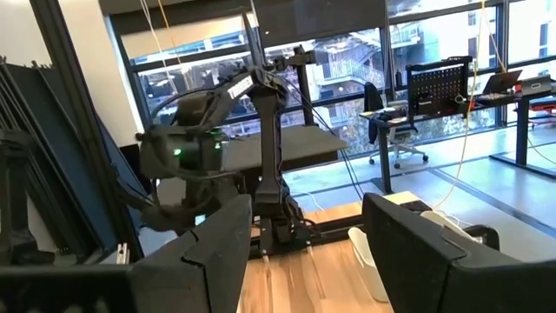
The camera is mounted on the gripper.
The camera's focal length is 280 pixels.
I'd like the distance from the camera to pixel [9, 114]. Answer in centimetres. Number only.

205.6

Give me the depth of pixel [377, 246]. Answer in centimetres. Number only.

9.2

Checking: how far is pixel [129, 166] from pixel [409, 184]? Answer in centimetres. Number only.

307.2

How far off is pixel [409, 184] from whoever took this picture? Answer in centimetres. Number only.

295.9

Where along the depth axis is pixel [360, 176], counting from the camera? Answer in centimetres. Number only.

334.1

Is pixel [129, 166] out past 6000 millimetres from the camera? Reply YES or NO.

NO

